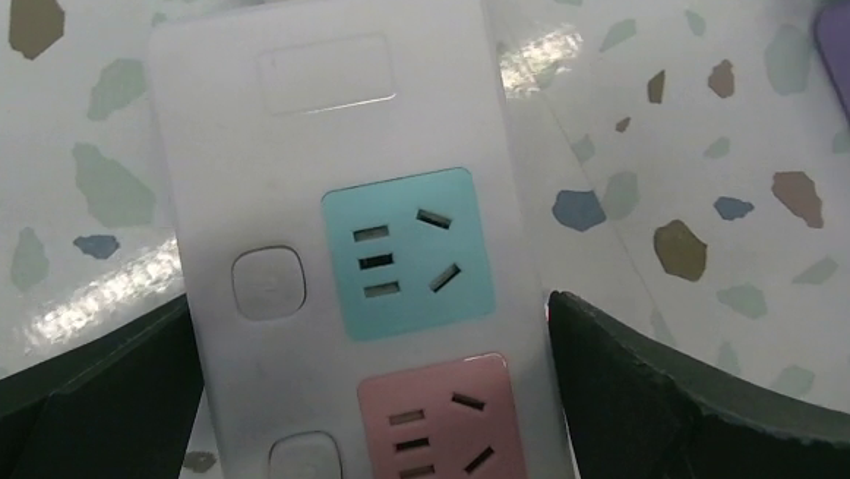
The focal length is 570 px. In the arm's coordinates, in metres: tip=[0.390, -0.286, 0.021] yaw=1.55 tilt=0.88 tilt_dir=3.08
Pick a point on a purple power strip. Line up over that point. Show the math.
Purple power strip: pixel (843, 28)
Where the gripper would land: (380, 302)
Gap right in the image ≈ 0.129 m
Gap up in the image ≈ 0.076 m
Image right, in the arm's axes = (cos(yaw), sin(yaw)) = (cos(1.55), sin(1.55)) = (0.021, 1.000)
Image up, in the arm's axes = (-sin(yaw), cos(yaw)) = (-1.000, 0.021)
Move = gap right × image right + gap up × image up = 0.129 × (0.021, 1.000) + 0.076 × (-1.000, 0.021) = (-0.073, 0.131) m
New position = tip + move = (0.390, -0.286) + (-0.073, 0.131) = (0.317, -0.155) m
Distance to move = √((-0.073)² + 0.131²) = 0.150 m
Lined up to begin with (within 0.02 m)? 0.150 ≥ 0.02, so no
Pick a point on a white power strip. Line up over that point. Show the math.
White power strip: pixel (365, 292)
Where the gripper would land: (380, 302)
Gap right in the image ≈ -0.003 m
Gap up in the image ≈ 0.007 m
Image right, in the arm's axes = (cos(yaw), sin(yaw)) = (cos(1.55), sin(1.55)) = (0.021, 1.000)
Image up, in the arm's axes = (-sin(yaw), cos(yaw)) = (-1.000, 0.021)
Move = gap right × image right + gap up × image up = -0.003 × (0.021, 1.000) + 0.007 × (-1.000, 0.021) = (-0.007, -0.003) m
New position = tip + move = (0.390, -0.286) + (-0.007, -0.003) = (0.383, -0.289) m
Distance to move = √((-0.007)² + (-0.003)²) = 0.008 m
Lined up to begin with (within 0.02 m)? 0.008 < 0.02, so yes
